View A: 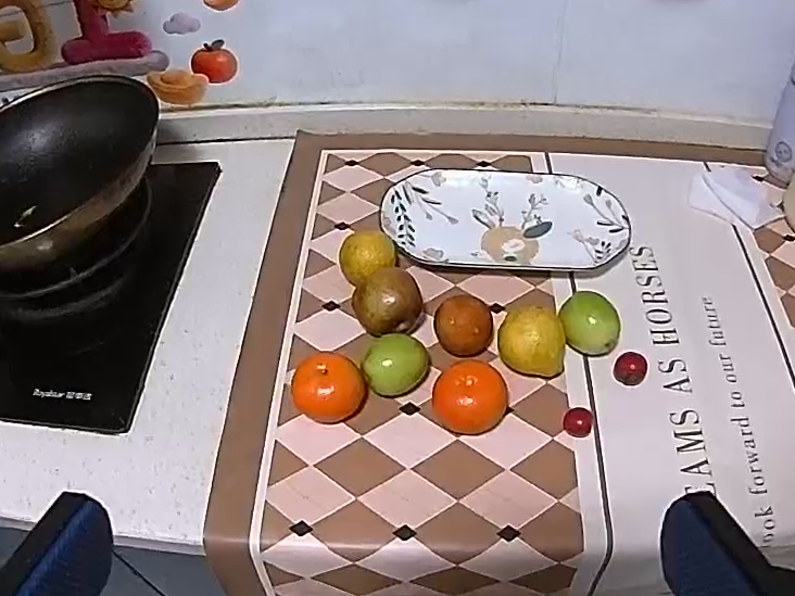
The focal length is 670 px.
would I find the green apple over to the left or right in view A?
Right
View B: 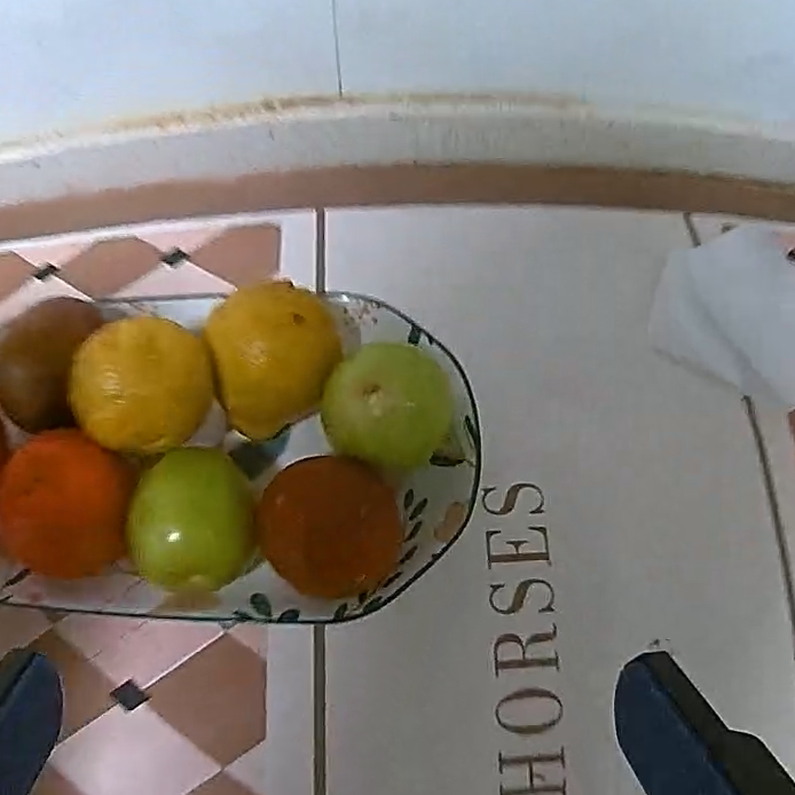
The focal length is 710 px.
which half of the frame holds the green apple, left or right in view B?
Left
